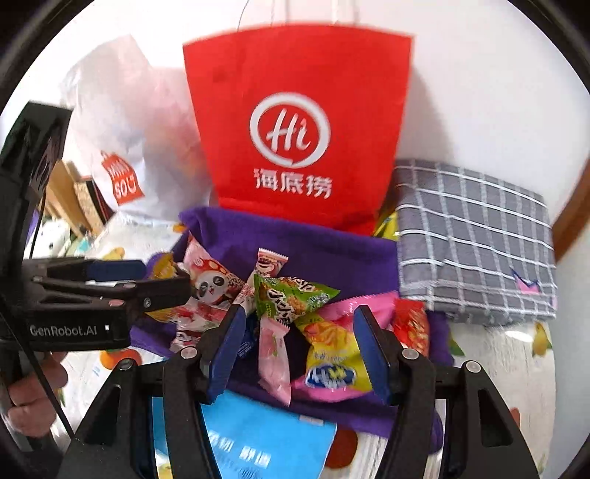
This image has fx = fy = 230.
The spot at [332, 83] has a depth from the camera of 6.3 in.
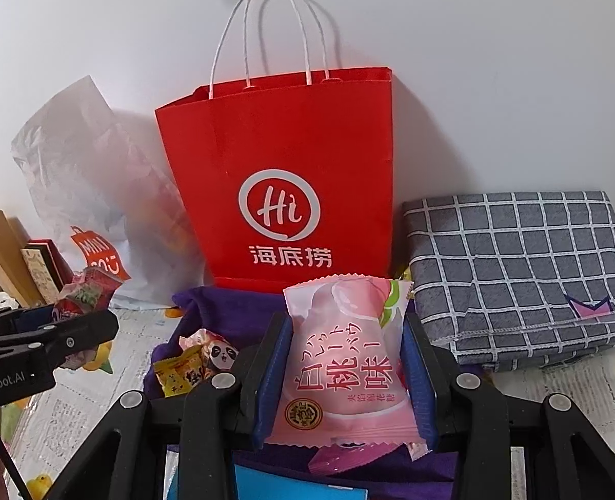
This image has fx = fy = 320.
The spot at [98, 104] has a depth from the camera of 11.0 in.
